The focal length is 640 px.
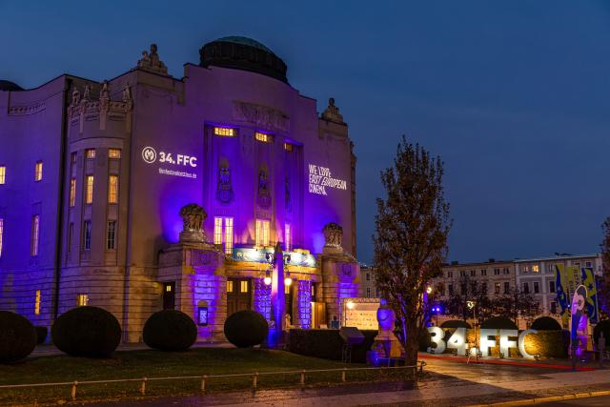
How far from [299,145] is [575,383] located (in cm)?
4157

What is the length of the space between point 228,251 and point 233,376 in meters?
30.7

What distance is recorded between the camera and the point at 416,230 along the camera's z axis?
2898 centimetres

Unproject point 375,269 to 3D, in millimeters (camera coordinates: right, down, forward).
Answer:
(3230, 3032, 29469)

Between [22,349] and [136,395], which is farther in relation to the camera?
[22,349]

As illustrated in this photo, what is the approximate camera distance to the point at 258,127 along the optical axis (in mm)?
58750

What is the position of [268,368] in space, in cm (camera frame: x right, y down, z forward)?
(-172, 772, 2991)

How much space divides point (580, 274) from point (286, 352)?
75.1ft

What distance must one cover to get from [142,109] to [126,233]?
34.6 feet

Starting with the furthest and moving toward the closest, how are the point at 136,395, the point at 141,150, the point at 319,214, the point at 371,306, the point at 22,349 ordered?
1. the point at 319,214
2. the point at 141,150
3. the point at 371,306
4. the point at 22,349
5. the point at 136,395

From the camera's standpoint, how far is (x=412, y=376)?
27734 mm

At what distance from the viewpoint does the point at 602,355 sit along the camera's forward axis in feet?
128

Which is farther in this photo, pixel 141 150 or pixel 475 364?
pixel 141 150

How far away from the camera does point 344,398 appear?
20.7m

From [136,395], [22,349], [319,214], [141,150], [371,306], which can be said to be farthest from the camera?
[319,214]

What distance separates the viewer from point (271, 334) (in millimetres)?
39188

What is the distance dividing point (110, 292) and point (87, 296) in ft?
6.74

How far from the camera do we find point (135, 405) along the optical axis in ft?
61.0

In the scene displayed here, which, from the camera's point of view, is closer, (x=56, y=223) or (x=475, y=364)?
(x=475, y=364)

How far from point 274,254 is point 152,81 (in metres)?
21.3

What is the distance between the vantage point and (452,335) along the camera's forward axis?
4553 centimetres

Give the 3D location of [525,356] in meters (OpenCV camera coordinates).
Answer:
(14.28, 9.87, 41.38)

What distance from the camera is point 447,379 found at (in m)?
27.4
